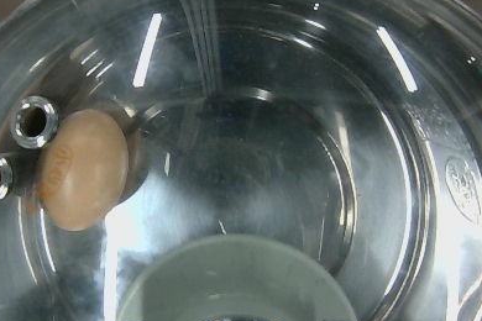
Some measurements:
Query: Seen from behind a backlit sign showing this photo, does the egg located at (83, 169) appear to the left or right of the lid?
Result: right
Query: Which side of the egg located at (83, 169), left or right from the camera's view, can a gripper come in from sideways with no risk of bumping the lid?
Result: left
